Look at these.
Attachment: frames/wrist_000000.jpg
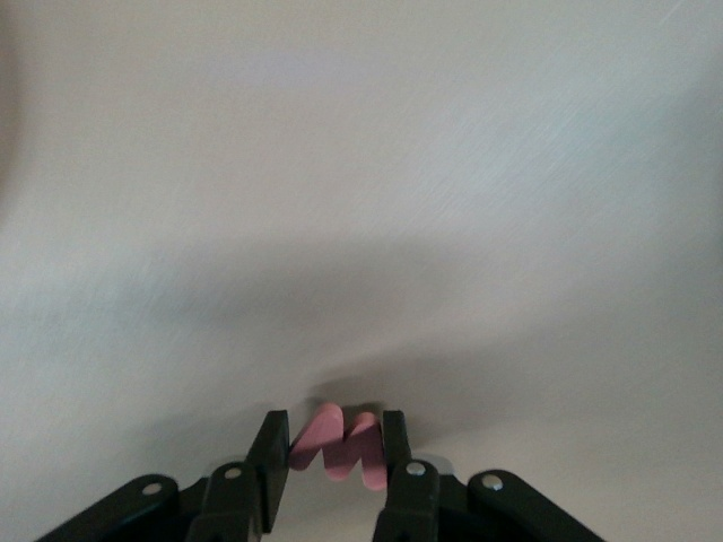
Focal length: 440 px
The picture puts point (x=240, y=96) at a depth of 6.4 in.
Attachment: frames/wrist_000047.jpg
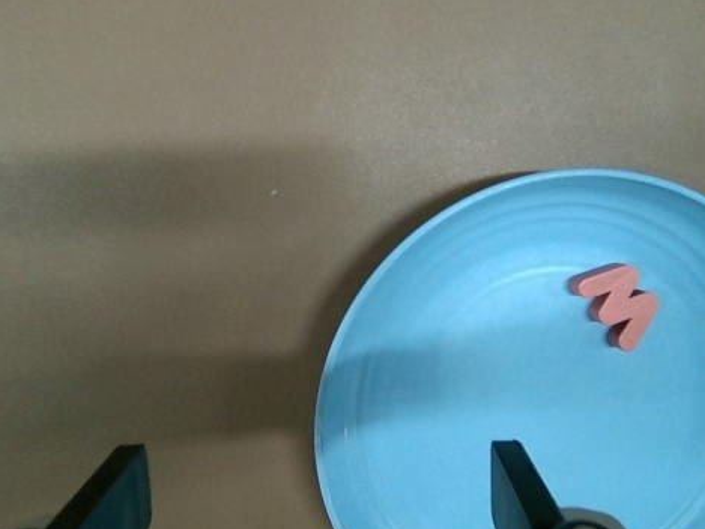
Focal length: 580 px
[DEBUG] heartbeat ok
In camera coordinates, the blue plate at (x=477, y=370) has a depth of 9.2 in.
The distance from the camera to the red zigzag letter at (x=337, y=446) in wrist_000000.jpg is 5.8 in.
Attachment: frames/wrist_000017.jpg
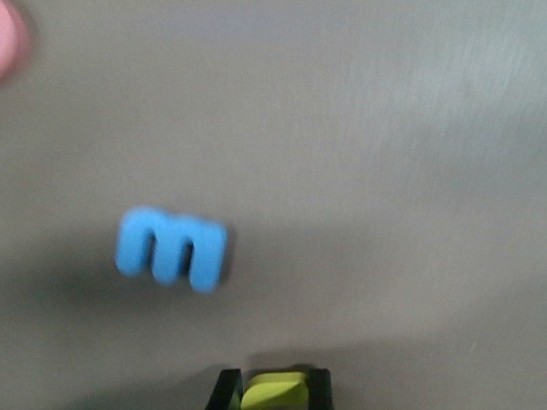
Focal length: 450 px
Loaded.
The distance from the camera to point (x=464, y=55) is 6.0 in.
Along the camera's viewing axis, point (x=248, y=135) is 6.5 in out.
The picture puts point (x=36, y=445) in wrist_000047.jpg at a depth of 9.3 in.
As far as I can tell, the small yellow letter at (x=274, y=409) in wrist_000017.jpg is 5.9 in from the camera.
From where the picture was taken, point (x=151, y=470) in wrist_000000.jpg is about 7.0 in away.
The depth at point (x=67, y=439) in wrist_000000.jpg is 7.0 in.
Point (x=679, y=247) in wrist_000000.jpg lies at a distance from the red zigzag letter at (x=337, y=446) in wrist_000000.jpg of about 5.7 in.
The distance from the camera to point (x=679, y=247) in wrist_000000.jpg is 6.3 in.
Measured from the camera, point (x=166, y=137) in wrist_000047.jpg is 8.7 in away.
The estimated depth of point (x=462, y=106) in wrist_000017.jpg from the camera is 6.0 in.
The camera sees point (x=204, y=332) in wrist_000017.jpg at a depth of 6.7 in.
